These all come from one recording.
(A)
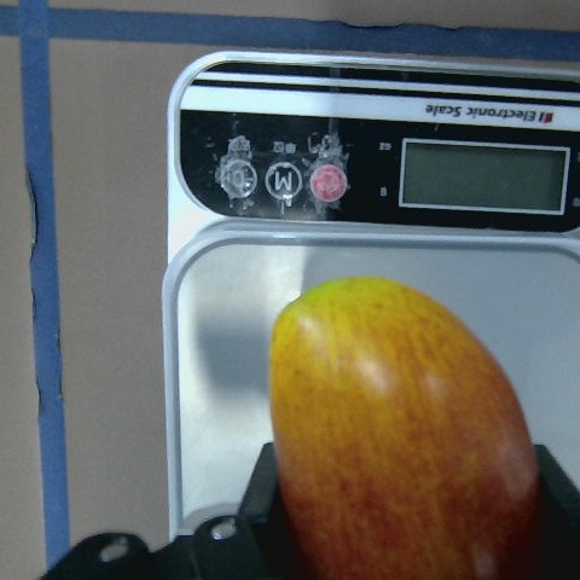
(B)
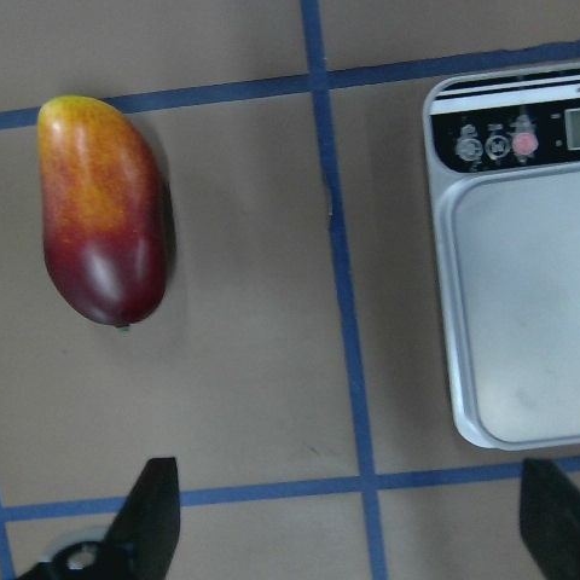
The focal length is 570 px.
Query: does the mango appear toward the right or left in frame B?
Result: left
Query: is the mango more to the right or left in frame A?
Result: right
